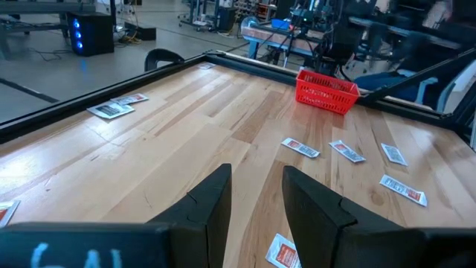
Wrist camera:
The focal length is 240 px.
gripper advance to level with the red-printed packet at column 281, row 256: 3.4 inches
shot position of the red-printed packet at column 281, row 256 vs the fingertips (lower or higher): lower
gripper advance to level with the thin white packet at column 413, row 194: 8.5 inches
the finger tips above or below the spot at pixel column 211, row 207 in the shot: above
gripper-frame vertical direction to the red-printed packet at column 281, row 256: down
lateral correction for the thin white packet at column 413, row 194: right
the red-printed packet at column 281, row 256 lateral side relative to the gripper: right
